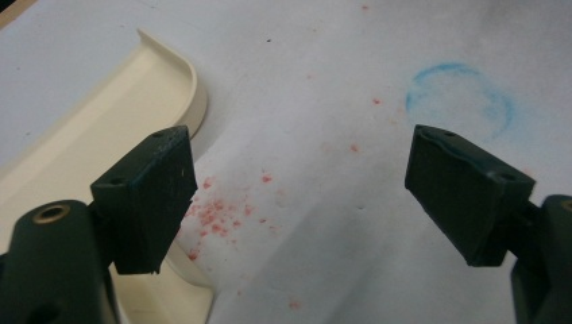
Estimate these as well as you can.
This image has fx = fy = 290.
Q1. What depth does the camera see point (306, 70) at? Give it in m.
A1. About 0.172m.

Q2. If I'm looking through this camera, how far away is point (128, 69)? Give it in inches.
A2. About 8.2in.

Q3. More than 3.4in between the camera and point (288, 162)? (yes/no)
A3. Yes.

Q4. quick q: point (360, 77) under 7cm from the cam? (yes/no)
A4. No.

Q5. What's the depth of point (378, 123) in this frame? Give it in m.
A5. About 0.146m.

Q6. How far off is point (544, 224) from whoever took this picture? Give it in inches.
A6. About 2.4in.

